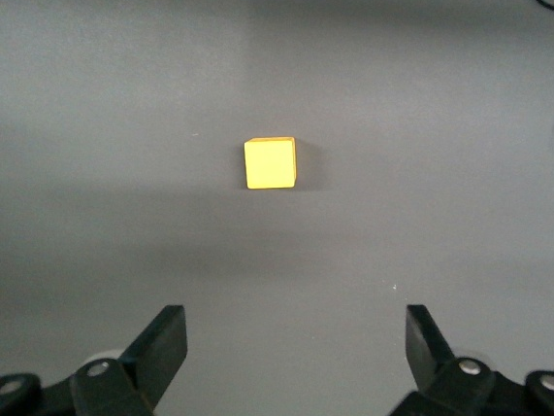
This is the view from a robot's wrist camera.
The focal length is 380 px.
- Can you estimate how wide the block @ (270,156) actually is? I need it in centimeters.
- 5.2 centimetres
